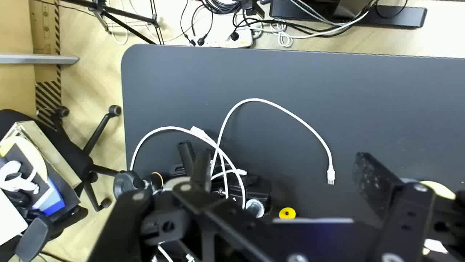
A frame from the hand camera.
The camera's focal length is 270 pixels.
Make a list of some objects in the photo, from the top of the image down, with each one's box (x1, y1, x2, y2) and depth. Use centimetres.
- black monitor: [270, 0, 427, 28], 107.4 cm
- white power strip: [203, 29, 253, 48], 127.6 cm
- white USB cable: [213, 98, 335, 185], 52.8 cm
- black office chair: [0, 105, 122, 211], 122.3 cm
- yellow round ring: [279, 207, 296, 219], 54.6 cm

